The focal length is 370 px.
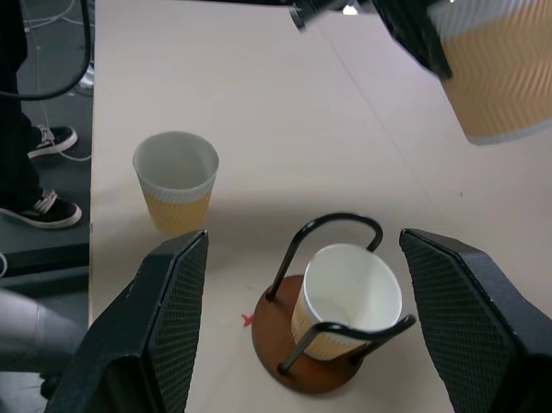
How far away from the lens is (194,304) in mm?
87

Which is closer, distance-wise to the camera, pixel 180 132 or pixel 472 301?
pixel 472 301

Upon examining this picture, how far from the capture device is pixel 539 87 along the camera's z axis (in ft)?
0.667

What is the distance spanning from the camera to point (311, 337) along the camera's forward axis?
242 mm

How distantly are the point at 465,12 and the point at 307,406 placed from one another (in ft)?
0.981

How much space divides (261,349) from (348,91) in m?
0.431

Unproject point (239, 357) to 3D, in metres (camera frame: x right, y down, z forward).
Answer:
(-0.032, 0.130, 0.311)

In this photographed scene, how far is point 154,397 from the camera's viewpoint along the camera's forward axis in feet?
0.203

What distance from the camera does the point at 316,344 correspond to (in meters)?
0.284

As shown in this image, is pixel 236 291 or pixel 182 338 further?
pixel 236 291

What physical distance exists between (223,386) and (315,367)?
0.259 feet

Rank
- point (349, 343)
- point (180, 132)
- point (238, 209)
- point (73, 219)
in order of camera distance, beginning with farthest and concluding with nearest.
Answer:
1. point (73, 219)
2. point (238, 209)
3. point (180, 132)
4. point (349, 343)

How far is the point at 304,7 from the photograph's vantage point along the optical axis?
22.2cm

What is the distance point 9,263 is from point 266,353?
92.5 cm

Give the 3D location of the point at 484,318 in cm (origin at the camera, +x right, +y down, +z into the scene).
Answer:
(3.8, 2.1, 6.7)

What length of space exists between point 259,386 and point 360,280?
12.3 cm

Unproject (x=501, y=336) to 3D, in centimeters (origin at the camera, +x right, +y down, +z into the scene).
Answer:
(3.9, 2.2, 6.3)

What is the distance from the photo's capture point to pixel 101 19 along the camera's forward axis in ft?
1.869

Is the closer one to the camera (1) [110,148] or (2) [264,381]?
(2) [264,381]

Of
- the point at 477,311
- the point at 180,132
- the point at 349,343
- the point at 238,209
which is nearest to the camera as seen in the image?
the point at 477,311

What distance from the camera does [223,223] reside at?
0.384m

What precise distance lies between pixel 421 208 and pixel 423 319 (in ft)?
1.303

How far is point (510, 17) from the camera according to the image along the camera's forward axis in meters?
0.188
